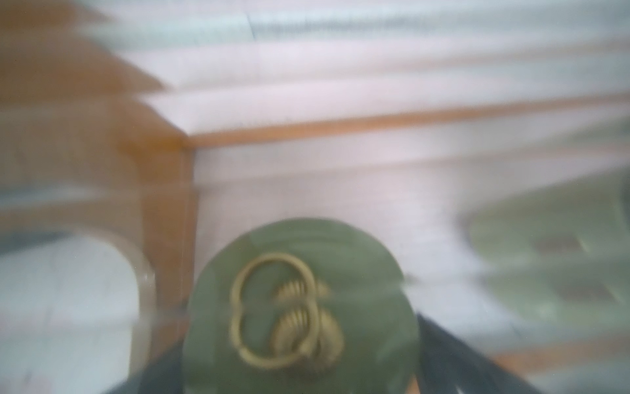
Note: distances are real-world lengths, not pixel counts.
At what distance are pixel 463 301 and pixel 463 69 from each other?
20.2cm

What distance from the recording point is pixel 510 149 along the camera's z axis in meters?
0.189

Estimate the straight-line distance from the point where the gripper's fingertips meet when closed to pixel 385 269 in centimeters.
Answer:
4.2

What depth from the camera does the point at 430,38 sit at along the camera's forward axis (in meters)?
0.232

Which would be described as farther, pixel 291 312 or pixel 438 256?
pixel 438 256

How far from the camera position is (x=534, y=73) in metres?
0.218

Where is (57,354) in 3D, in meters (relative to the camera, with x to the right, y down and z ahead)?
(-0.167, 0.101, 0.146)

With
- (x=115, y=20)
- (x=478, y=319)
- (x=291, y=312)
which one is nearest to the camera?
(x=291, y=312)

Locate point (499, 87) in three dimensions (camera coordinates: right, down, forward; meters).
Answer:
(0.182, -0.093, 0.211)

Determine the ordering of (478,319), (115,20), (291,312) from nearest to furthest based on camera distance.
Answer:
(291,312) < (478,319) < (115,20)

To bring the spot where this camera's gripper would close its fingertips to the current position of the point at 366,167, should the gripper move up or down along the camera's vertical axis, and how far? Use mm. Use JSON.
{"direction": "up", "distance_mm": 69}

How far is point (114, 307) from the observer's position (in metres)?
0.154

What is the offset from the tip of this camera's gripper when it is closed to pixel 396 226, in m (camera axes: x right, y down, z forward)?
(0.066, -0.025, 0.075)

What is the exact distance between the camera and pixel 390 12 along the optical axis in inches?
9.62

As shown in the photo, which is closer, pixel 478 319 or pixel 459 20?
pixel 478 319

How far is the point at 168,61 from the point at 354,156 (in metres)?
0.198

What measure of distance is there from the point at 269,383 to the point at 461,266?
161 millimetres

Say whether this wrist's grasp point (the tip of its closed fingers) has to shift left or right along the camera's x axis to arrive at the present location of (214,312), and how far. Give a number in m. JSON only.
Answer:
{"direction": "left", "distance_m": 0.028}

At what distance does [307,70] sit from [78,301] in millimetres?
249

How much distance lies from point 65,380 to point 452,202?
0.292 metres

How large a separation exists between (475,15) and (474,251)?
0.809 feet

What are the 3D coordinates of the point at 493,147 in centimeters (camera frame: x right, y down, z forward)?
(15.6, -3.5, 18.9)

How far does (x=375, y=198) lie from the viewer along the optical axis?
17.5cm

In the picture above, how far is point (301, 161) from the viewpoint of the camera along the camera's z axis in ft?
0.597

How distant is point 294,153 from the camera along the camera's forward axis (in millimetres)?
184

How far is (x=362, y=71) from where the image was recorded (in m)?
0.213

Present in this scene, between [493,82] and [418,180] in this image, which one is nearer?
[418,180]
